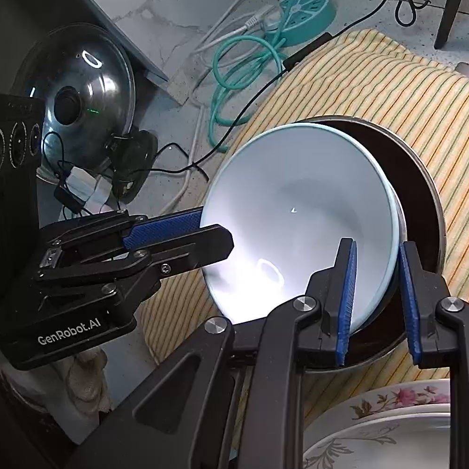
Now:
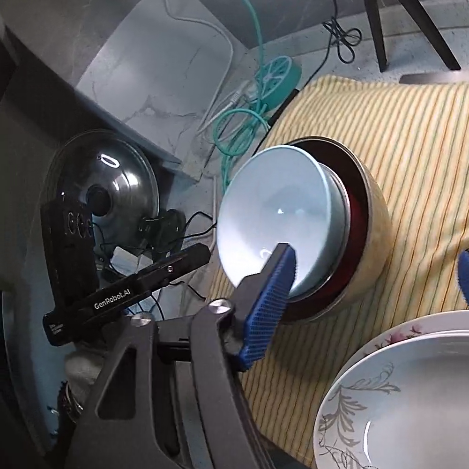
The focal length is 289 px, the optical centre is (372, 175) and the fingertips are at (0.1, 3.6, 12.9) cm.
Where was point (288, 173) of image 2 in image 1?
[329, 163]
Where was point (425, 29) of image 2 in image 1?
out of view
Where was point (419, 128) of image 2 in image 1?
out of view
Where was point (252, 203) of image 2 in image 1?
[265, 183]
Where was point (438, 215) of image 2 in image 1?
out of view
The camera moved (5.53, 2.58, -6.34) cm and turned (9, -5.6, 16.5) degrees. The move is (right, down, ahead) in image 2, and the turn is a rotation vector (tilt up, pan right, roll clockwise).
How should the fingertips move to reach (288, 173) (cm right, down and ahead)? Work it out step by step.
In image 1: (329, 163)
Lens distortion: small
With the camera's turn undone = (329, 163) rotated by (-9, 5.6, -16.5) degrees = (362, 217)
Disparity in x = 362 - 288 = 74 px
Pixels from centre = 362 - 372 = -10 px
Depth = (focal length · move right - pixels from centre · move ahead) / disparity = (289 · 5.53 - (-10) · (-6.34)) / 74 = (1598.17 - 63.4) / 74 = 1534.77 / 74 = 20.7 cm
Right of the camera ≈ -6.2 cm
Down from the camera ≈ -0.1 cm
From the fingertips = (right, down, depth) - fingertips = (-6.2, -0.1, 20.7) - (0.1, 3.6, 12.9) = (-6.3, -3.7, 7.8) cm
Would closing now pinch that exact spot? no
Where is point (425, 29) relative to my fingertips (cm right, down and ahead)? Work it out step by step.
In image 1: out of view, so can't triangulate
Depth by eye ≈ 29.4 cm
Right of the camera ≈ 5.9 cm
Down from the camera ≈ -16.5 cm
From the fingertips = (right, down, depth) - fingertips = (5.9, -16.5, 29.4) - (0.1, 3.6, 12.9) = (5.8, -20.1, 16.5) cm
Would closing now pinch that exact spot? no
